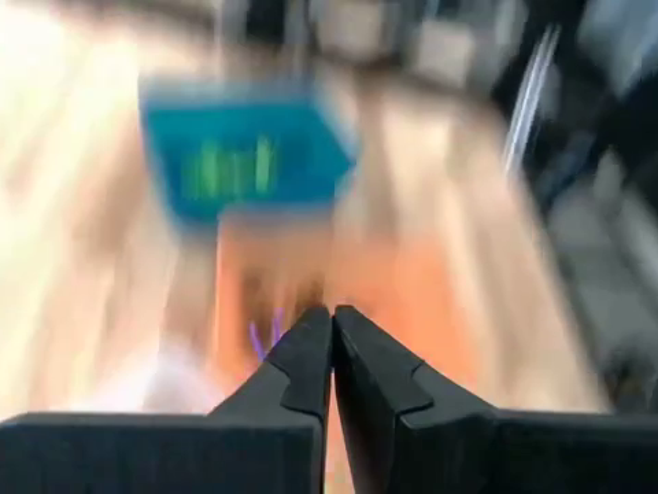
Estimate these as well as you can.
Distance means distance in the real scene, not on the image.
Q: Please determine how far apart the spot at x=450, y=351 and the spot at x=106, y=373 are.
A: 283mm
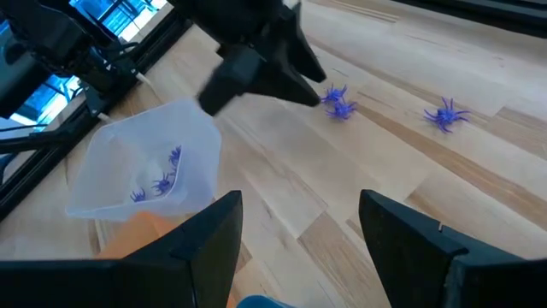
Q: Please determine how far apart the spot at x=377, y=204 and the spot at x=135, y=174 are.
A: 405mm
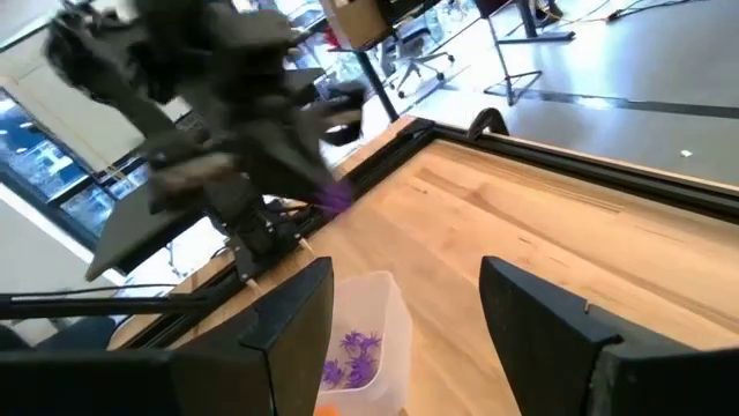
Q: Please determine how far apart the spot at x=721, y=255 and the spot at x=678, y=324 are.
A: 76mm
